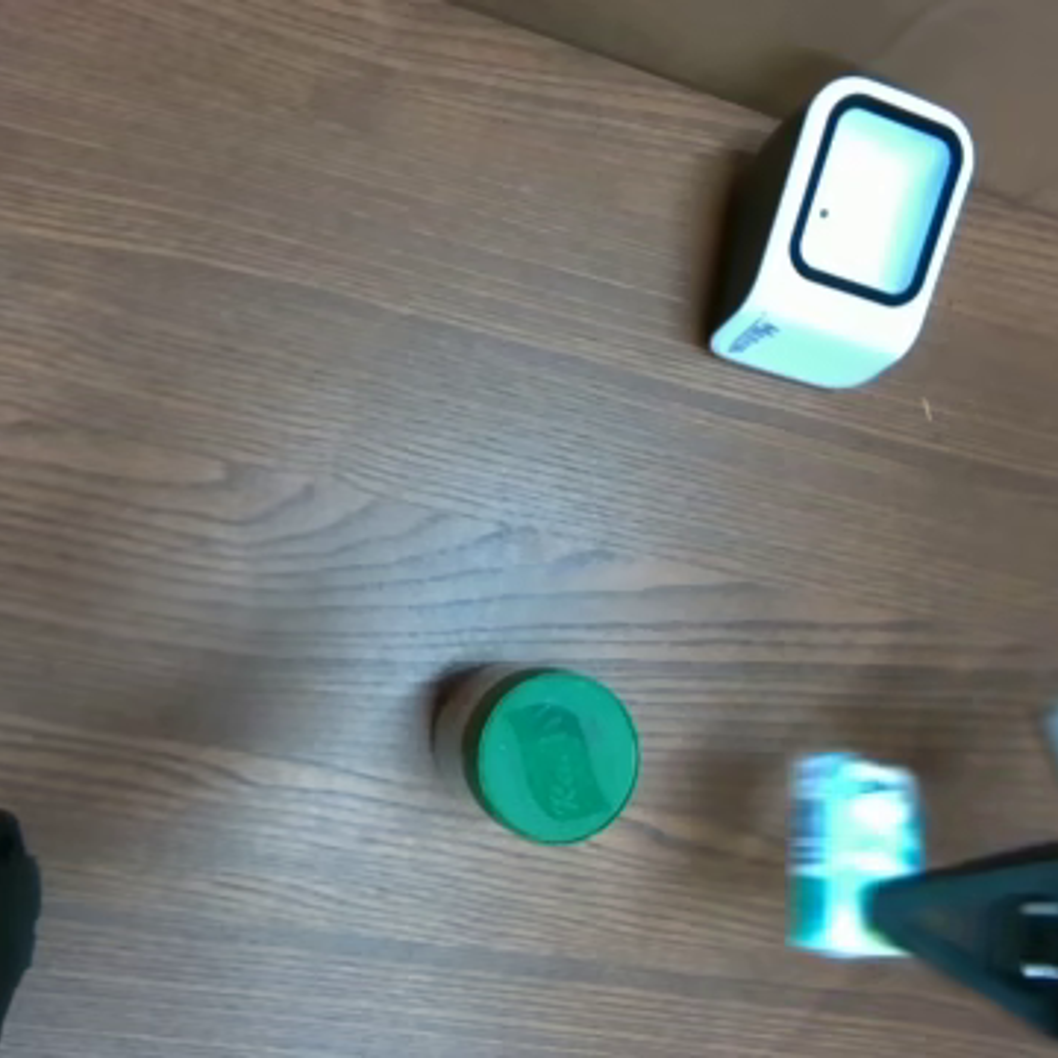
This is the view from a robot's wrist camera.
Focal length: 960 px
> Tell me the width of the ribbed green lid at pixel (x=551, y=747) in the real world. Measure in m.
Something like 0.067m.
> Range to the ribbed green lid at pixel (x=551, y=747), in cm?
It's about 36.6cm away.
